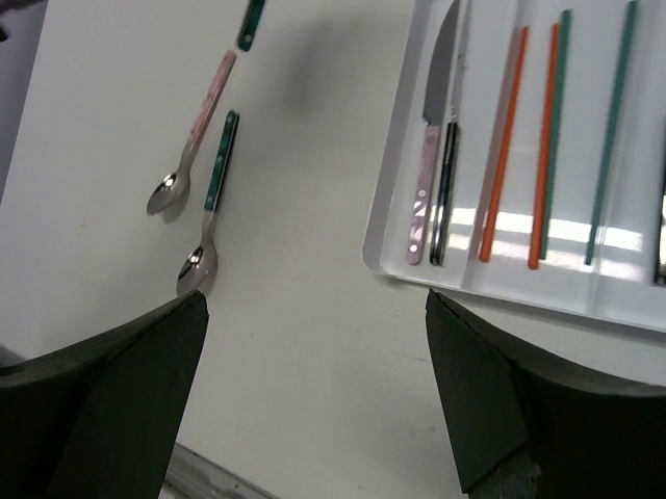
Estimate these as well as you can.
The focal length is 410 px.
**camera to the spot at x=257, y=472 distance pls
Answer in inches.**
It's 15.0 inches away.

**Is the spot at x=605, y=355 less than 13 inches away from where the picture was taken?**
Yes

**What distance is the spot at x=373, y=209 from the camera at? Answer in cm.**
Roughly 35.0 centimeters.

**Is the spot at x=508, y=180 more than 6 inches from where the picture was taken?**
Yes

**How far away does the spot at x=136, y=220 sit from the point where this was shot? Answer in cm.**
Its depth is about 51.3 centimeters.

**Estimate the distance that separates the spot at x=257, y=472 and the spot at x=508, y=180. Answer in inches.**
About 13.4 inches, straight-line.

